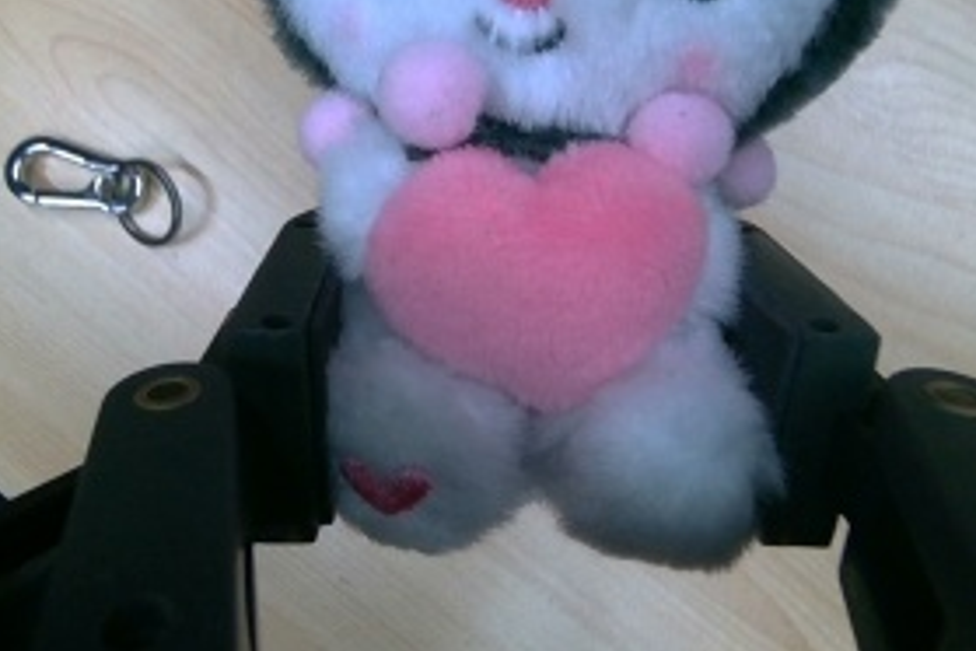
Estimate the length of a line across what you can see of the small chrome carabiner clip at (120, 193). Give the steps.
True size ≈ 6.2 cm
Endpoints: (12, 156), (181, 214)
Size in the image = √((181 − 12)² + (214 − 156)²) = 179 px
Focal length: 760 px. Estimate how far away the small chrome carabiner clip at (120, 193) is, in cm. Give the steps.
Distance from the camera = focal length × true size ÷ size in the image = 760 × 6.2 ÷ 179 = 26.3 cm
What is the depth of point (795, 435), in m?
0.077
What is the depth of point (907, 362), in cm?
23.2
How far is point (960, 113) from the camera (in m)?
0.229
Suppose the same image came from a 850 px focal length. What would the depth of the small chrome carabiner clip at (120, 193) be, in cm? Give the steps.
Distance from the camera = focal length × true size ÷ size in the image = 850 × 6.2 ÷ 179 = 29.4 cm
